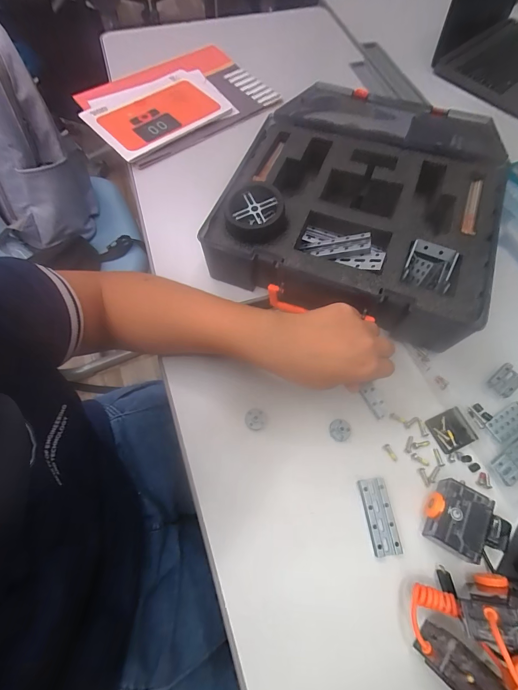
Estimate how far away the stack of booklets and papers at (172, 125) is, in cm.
53.8
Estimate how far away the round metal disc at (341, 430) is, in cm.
32.6
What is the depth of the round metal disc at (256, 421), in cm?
33.0
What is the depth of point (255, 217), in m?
0.33
